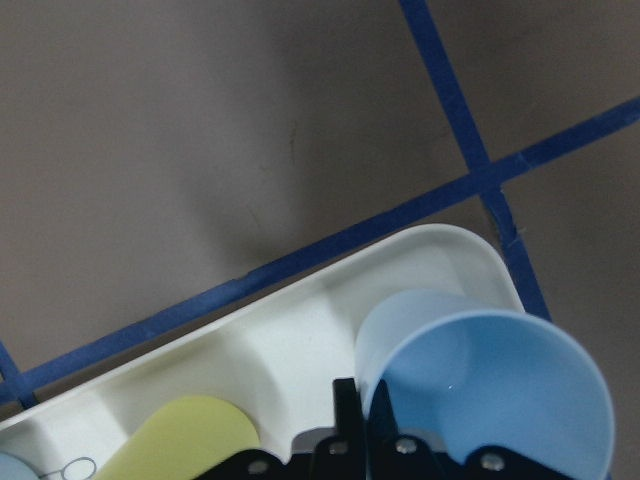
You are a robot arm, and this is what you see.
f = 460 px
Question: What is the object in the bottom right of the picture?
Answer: It is a light blue cup.

Question: What is the distance between the camera and the cup at pixel x=491, y=399?
Answer: 0.189 meters.

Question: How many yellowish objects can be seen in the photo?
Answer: There is one yellowish object.

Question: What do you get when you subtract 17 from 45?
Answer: 28

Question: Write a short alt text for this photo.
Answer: A gripper at the rim of a light blue cup over a white tray, on a grey surface marked with blue tape.

Question: Say whether the spot at x=353, y=250 is located less than 0.09 meters from the camera that shot this.
Answer: No.

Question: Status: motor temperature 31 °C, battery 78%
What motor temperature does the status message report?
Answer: The motor temperature is 31 °C.

